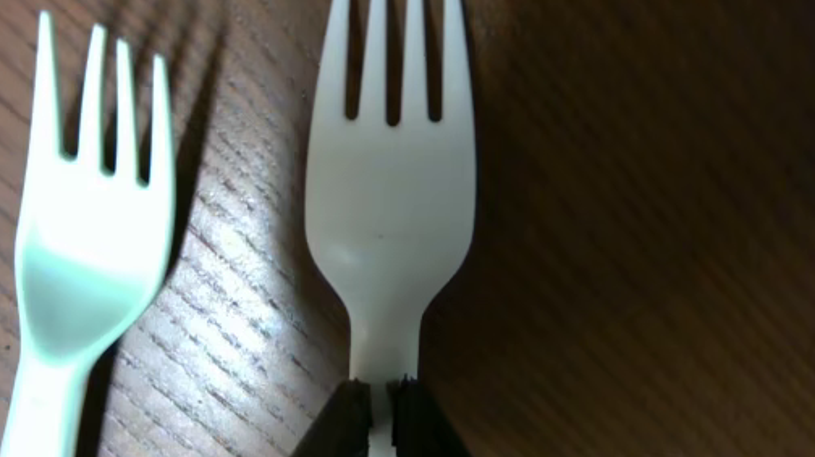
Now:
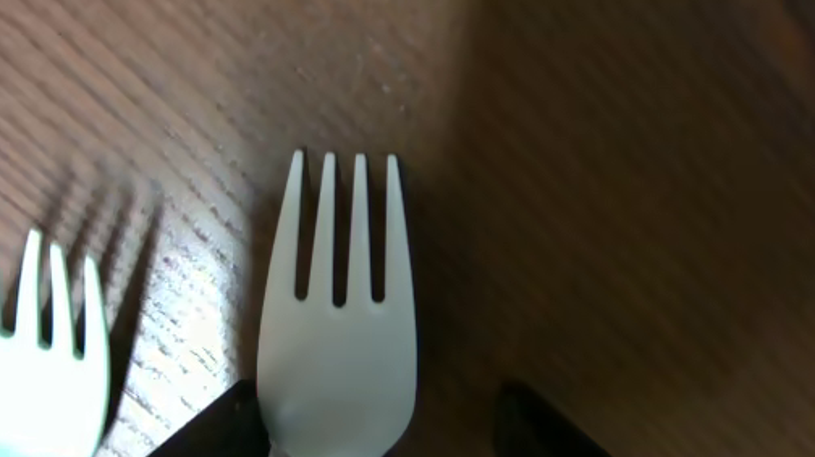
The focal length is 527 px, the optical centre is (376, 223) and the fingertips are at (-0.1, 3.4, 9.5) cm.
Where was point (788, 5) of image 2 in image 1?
out of view
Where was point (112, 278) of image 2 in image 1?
[175, 104]
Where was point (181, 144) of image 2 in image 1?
out of view
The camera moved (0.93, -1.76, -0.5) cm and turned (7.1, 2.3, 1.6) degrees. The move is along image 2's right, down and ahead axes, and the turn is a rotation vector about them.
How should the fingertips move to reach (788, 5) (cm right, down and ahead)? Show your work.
Match in image 1: out of view, so can't triangulate
Depth by eye ≈ 8.6 cm
Right of the camera = (x − centre x) × depth / focal length = (788 − 376) × 8.6 / 527 = 6.7 cm
Down from the camera = (y − centre y) × depth / focal length = (5 − 223) × 8.6 / 527 = -3.6 cm
From the fingertips = (right, down, depth) − fingertips = (6.7, -3.6, 8.6) − (-0.1, 3.4, 9.5) = (6.8, -7.0, -0.9) cm
Between the fingers? no
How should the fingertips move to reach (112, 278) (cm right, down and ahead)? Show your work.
Match in image 1: (175, 104)
Lens distortion: small
Corrected for the turn = (175, 104) rotated by (-7.1, -2.3, -1.6) degrees = (152, 176)
Disparity in y = 176 − 278 = -102 px
Pixels from centre = 176 − 223 = -47 px
Depth = (focal length × move down − pixels from centre × move ahead) / disparity = (527 × (-1.76) − (-47) × (-0.5)) / (-102) = (-927.52 − 23.5) / (-102) = -951.02 / (-102) = 9.3 cm
Right of the camera = (x − centre x) × depth / focal length = (112 − 376) × 9.3 / 527 = -4.7 cm
Down from the camera = (y − centre y) × depth / focal length = (278 − 223) × 9.3 / 527 = 1.0 cm
From the fingertips = (right, down, depth) − fingertips = (-4.7, 1.0, 9.3) − (-0.1, 3.4, 9.5) = (-4.6, -2.4, -0.2) cm
Between the fingers? no
